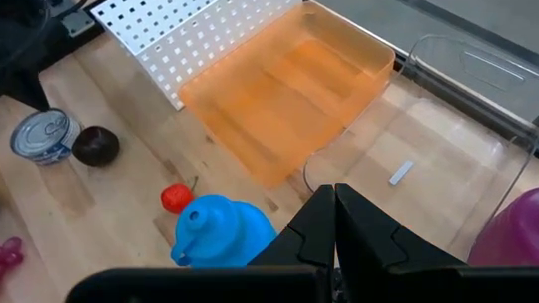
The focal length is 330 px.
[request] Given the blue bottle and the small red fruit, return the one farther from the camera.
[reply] small red fruit
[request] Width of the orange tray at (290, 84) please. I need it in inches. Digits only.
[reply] 10.3
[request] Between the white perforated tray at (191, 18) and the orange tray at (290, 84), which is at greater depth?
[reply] orange tray
